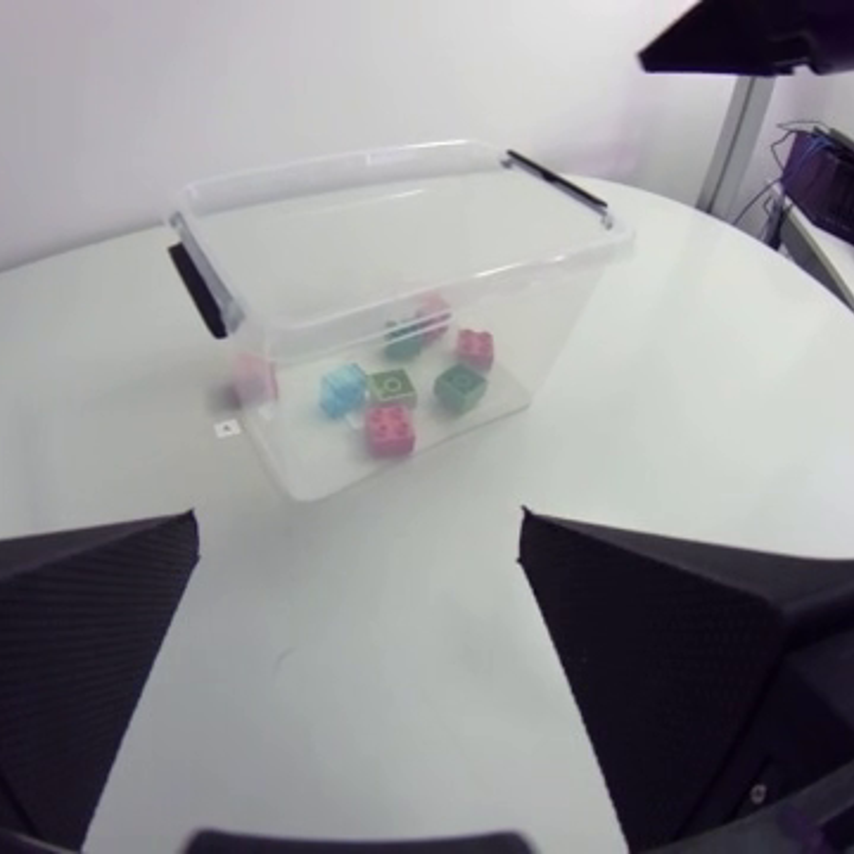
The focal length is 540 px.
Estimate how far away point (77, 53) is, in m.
0.460
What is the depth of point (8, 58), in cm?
41.8
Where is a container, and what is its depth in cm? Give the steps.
Position in the image: (392, 269)
Opposite edges: (370, 152), (464, 433)
Size in the image = sqrt((464 - 370)^2 + (433 - 152)^2) = 296 px
Physical size: about 22.5 cm
Depth = focal length * physical size / size in the image = 540 * 22.5 / 296 = 41.0 cm
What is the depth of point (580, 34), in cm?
72.7
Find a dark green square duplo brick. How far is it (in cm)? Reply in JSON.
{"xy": [461, 383], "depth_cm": 35.9}
